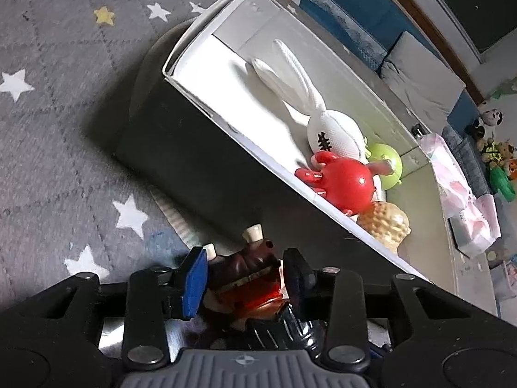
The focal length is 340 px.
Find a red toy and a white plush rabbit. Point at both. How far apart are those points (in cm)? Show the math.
Red toy: at (342, 182), depth ~ 24.9 cm
White plush rabbit: at (332, 132), depth ~ 27.5 cm
Difference across the image ~ 4.0 cm
Depth difference = 27.5 - 24.9 = 2.6 cm
Total distance = sqrt(difference across the image**2 + depth difference**2) = sqrt(4.0**2 + 2.6**2) = 4.8 cm
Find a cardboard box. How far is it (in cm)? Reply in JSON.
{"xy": [206, 132], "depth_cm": 14.4}
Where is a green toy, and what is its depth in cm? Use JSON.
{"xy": [389, 184], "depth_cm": 32.2}
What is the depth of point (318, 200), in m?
0.16
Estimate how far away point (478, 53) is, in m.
2.28
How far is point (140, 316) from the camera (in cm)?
7.2
